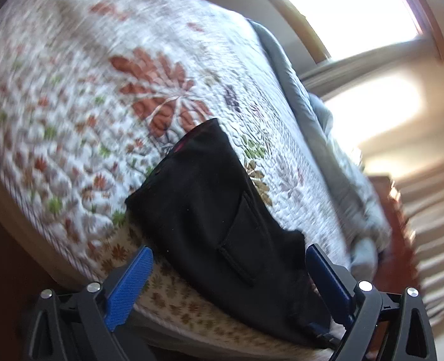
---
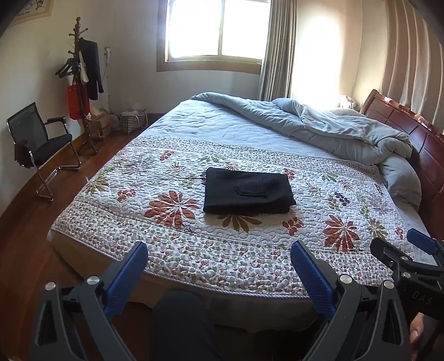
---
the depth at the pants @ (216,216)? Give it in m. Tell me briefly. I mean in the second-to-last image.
The camera is 0.212 m from the pants @ (216,216).
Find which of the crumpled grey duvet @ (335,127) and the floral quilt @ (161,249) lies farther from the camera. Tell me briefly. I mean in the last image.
The crumpled grey duvet is further.
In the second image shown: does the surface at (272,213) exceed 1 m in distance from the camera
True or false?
false
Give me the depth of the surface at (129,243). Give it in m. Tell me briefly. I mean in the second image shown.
About 0.443 m from the camera.
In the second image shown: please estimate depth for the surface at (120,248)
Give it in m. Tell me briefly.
About 0.427 m.
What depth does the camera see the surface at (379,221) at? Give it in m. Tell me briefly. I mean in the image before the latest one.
The surface at (379,221) sits about 0.974 m away.
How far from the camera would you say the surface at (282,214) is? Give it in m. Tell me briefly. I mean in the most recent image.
It's 0.592 m away.
